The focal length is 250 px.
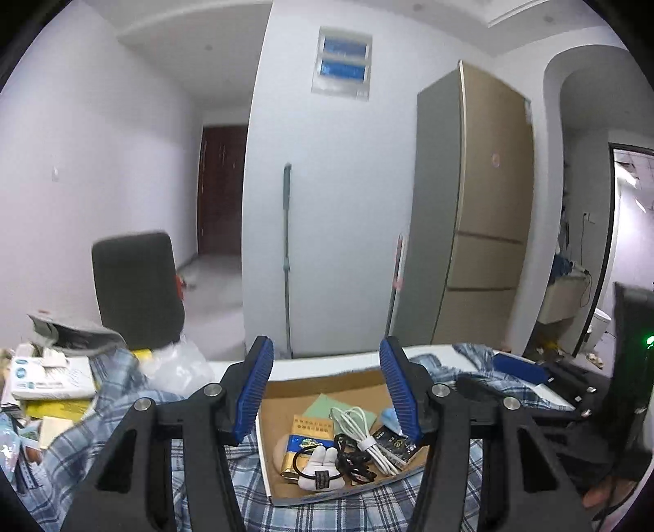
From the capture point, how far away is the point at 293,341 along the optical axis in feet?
4.990

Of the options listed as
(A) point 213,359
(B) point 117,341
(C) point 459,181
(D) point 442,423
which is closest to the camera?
(D) point 442,423

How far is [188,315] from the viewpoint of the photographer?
81.19 inches

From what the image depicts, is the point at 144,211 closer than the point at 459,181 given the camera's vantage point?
No

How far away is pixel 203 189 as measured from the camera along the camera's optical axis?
348.3 cm

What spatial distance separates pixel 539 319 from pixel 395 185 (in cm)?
143.0

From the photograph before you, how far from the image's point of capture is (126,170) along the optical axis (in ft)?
5.085

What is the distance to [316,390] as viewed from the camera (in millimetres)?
362

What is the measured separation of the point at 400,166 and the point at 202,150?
11.172ft

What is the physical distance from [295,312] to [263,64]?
4.857 ft

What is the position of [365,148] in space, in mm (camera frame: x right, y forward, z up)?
(213, 1247, 702)

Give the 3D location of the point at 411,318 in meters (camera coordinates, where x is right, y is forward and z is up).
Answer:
(0.483, 1.370, -0.240)

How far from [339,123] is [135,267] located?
1201mm

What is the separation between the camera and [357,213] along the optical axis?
53.21 inches

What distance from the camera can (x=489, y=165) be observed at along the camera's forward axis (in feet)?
2.799

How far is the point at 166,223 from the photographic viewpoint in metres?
2.566

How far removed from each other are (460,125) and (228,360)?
189.7 centimetres

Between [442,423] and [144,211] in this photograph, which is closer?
[442,423]

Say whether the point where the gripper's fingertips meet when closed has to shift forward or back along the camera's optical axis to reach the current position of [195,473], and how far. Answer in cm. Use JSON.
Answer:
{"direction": "back", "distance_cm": 8.7}

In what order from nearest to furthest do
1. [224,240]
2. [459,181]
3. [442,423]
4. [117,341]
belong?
[442,423] < [117,341] < [459,181] < [224,240]

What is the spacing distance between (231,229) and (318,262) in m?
2.839

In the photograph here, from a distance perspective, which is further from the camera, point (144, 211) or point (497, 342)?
point (144, 211)

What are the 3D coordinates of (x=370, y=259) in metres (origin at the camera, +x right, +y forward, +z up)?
(0.250, 1.439, 0.100)

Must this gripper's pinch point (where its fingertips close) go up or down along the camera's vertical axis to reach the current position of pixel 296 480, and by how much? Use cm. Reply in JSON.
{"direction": "down", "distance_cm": 19.3}

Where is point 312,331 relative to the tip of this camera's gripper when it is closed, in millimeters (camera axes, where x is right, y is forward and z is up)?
(-91, 1388, -301)

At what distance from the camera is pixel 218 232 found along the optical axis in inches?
146.58

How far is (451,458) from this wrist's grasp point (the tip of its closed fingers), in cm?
9.0
